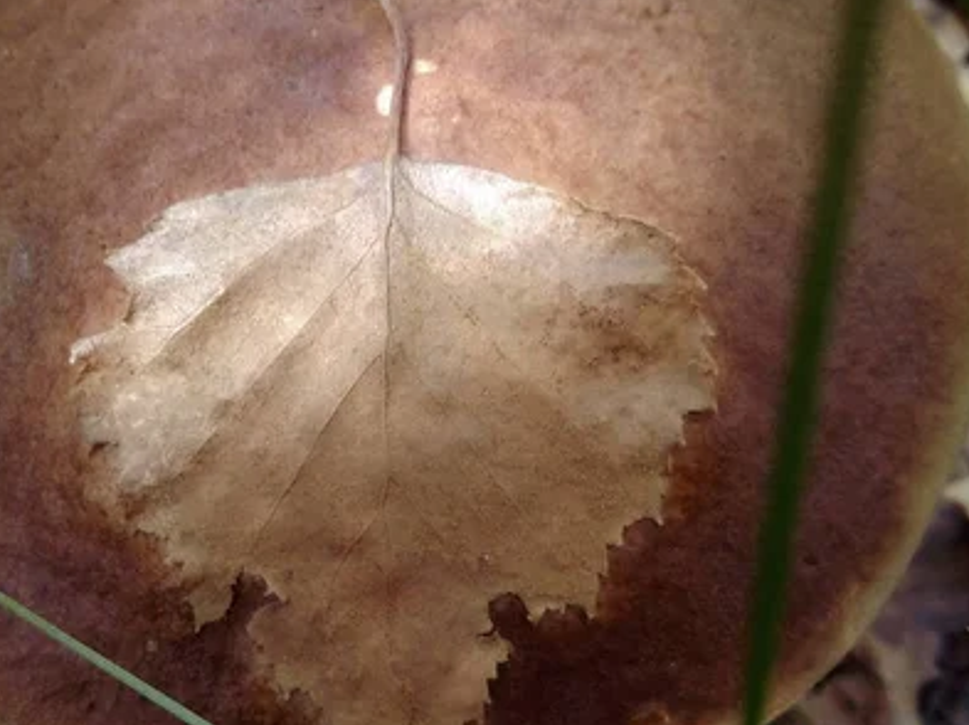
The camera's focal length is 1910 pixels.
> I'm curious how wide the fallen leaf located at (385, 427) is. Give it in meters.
0.044 m
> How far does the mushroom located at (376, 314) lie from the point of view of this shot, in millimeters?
145 mm
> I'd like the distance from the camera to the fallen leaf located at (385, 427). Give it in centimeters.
14.4 cm
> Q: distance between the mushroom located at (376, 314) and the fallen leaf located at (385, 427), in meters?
0.009 m
